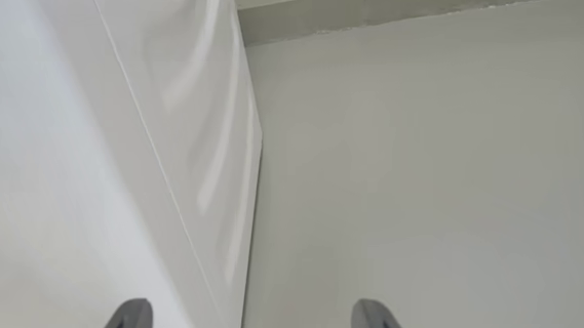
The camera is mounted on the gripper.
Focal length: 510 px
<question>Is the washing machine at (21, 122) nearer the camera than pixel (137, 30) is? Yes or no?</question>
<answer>Yes</answer>
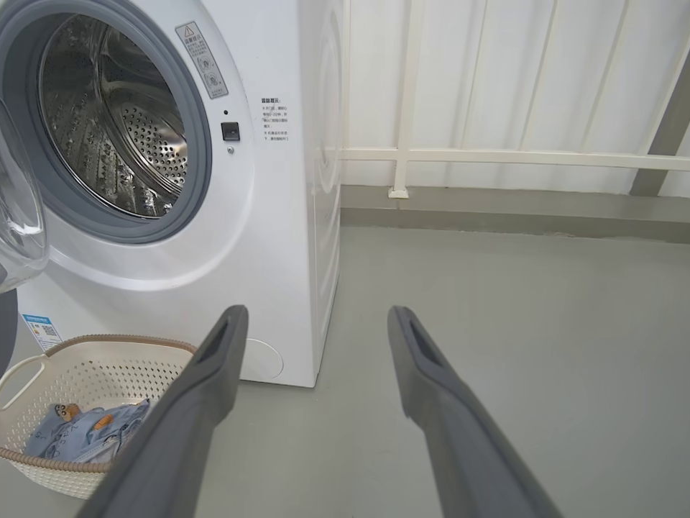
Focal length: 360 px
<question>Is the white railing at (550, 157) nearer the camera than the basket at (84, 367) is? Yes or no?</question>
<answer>No</answer>
